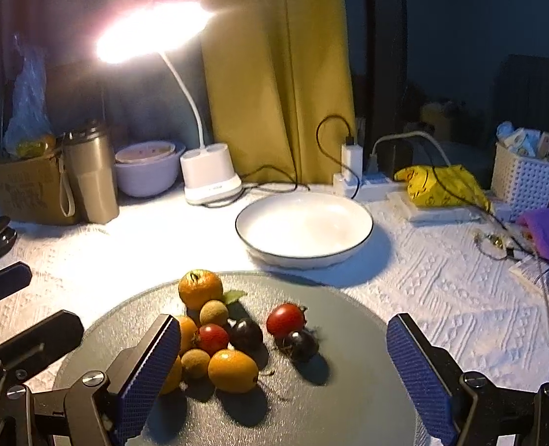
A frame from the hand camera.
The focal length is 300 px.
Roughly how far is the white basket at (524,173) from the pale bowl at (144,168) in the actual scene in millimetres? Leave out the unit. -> 628
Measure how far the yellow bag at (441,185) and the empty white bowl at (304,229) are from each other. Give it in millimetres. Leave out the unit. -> 209
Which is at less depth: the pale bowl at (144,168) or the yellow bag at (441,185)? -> yellow bag
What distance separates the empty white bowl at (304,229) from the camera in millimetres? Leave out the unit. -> 409
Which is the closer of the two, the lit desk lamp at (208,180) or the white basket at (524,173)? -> white basket
